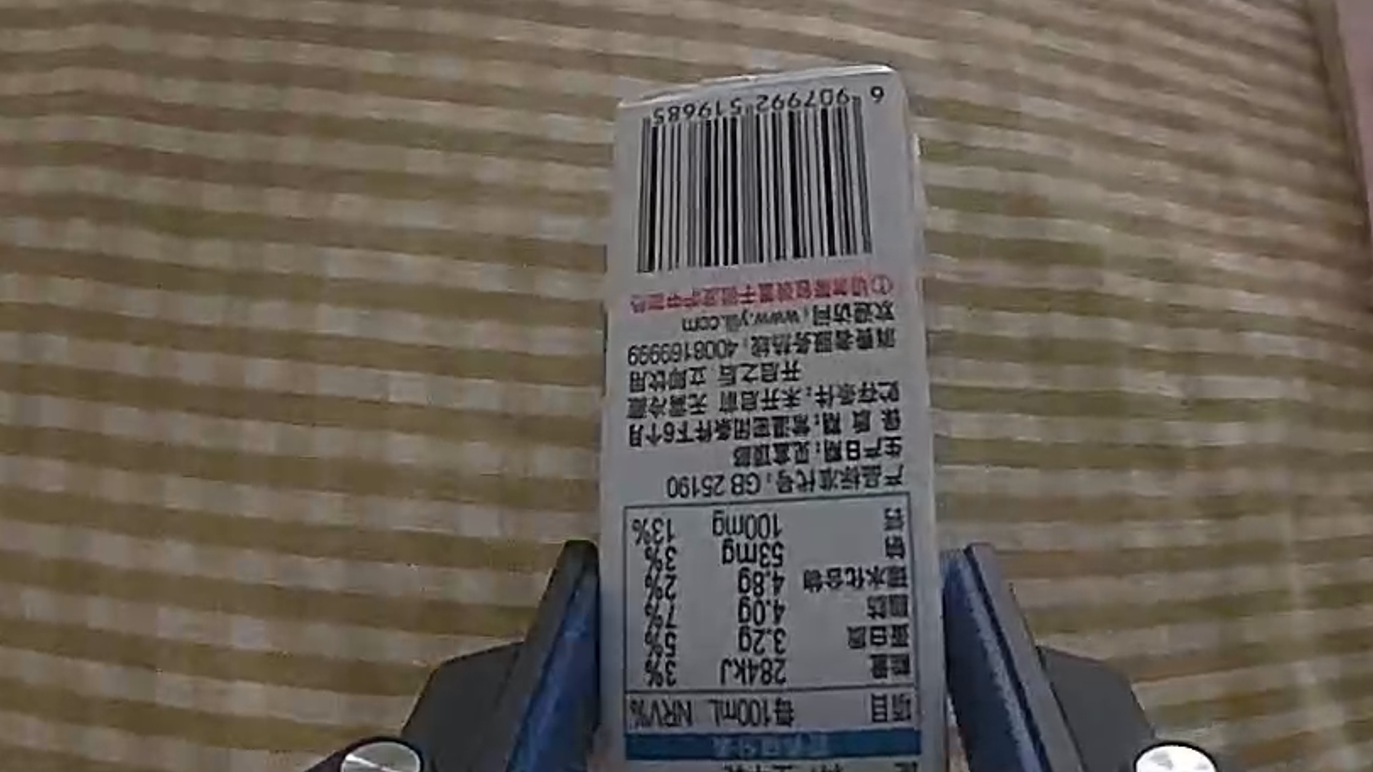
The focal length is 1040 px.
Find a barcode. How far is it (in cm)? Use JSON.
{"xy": [745, 183], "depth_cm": 12.8}
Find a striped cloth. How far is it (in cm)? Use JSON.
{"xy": [68, 207], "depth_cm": 14.7}
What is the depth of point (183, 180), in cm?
15.6
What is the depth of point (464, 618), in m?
0.15
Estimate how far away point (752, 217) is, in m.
0.13
